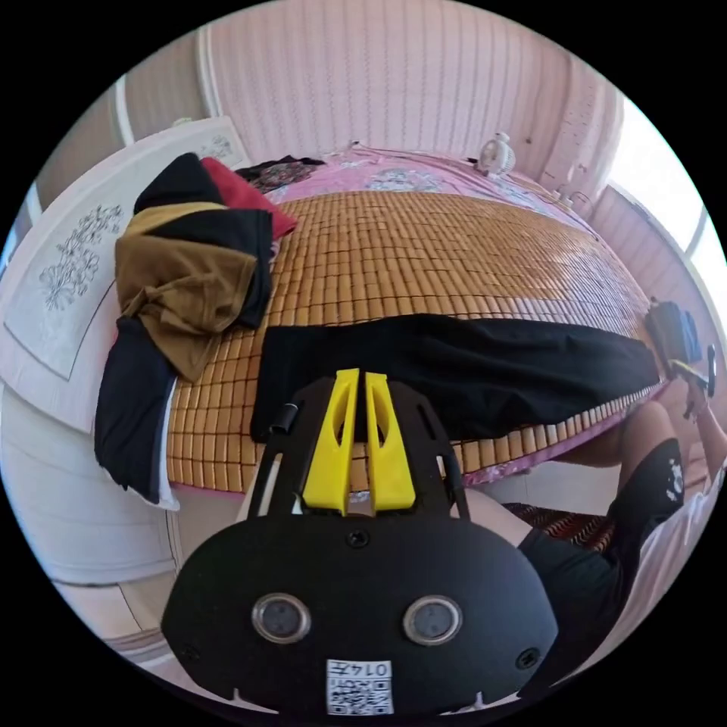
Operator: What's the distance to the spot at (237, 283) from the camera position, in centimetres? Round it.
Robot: About 29 centimetres.
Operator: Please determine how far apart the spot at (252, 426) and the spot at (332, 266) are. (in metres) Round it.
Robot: About 0.33 metres.
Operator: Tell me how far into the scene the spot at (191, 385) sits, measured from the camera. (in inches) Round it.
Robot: About 12 inches.
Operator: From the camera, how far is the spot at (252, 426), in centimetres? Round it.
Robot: About 25 centimetres.
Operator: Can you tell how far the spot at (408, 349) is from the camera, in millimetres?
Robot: About 288 millimetres.
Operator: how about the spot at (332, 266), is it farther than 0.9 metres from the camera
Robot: No.
